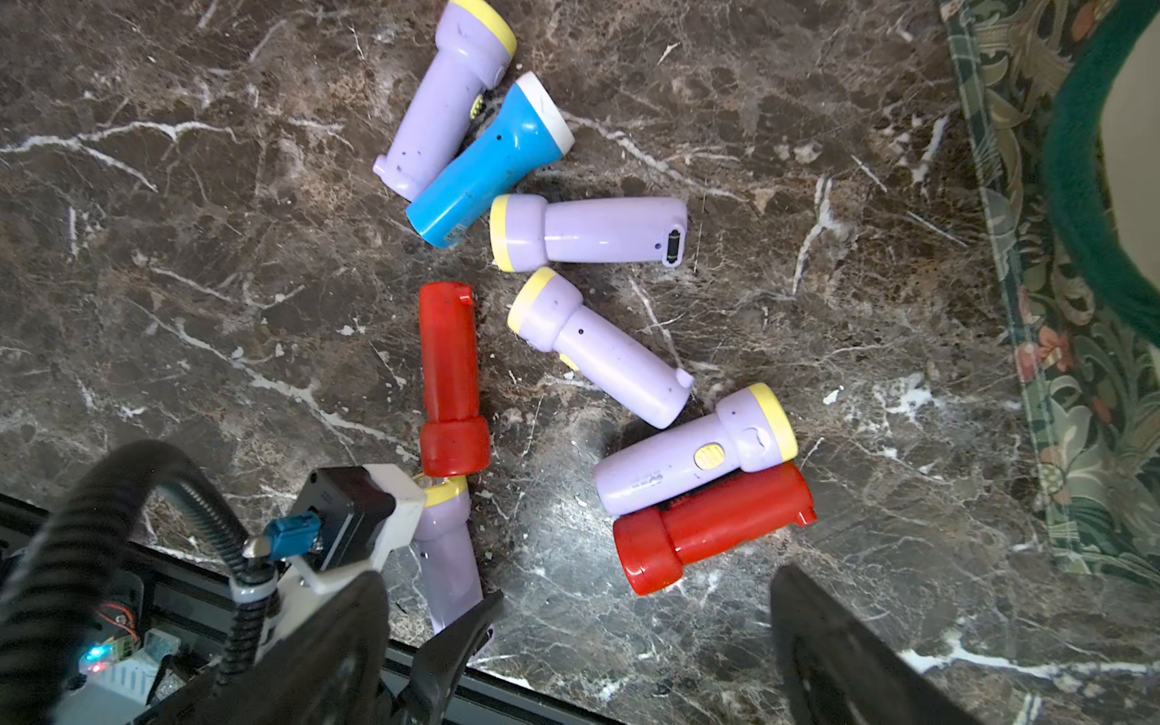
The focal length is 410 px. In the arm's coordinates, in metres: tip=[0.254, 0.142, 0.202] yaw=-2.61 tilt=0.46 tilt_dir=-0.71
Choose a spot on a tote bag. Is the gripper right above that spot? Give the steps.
Tote bag: pixel (1009, 272)
Where the gripper would land: (623, 430)
Offset right in the picture ≈ 0.229 m
Offset up in the picture ≈ 0.098 m
Picture right, in the arm's axes = (cos(yaw), sin(yaw)) = (cos(-2.61), sin(-2.61)) = (-0.862, -0.507)
Picture up, in the arm's axes = (-sin(yaw), cos(yaw)) = (0.507, -0.862)
Move = offset right × picture right + offset up × picture up = 0.229 × (-0.862, -0.507) + 0.098 × (0.507, -0.862) = (-0.148, -0.201) m
Goal = tip + move = (0.254, 0.142) + (-0.148, -0.201) = (0.106, -0.059) m
Distance to move = √((-0.148)² + (-0.201)²) = 0.250 m
Lined up (within 0.02 m)? 0.250 ≥ 0.02, so no
